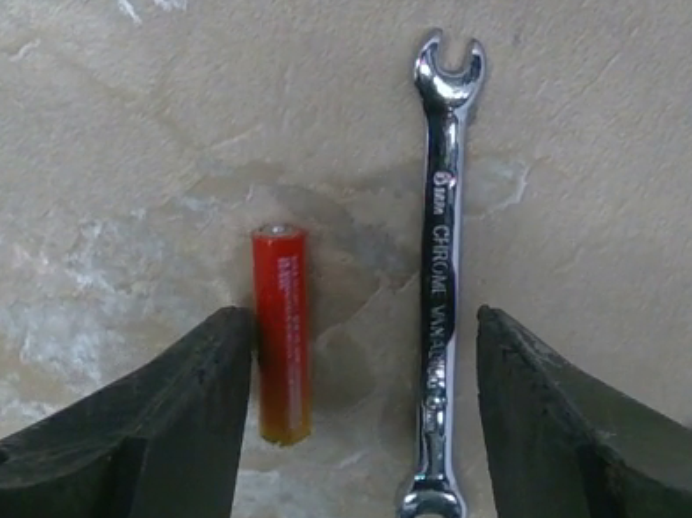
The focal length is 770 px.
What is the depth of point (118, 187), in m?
0.147
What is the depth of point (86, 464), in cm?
7.0
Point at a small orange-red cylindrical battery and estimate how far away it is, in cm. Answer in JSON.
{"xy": [278, 239], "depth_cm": 14.7}
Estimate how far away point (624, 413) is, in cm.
9.1
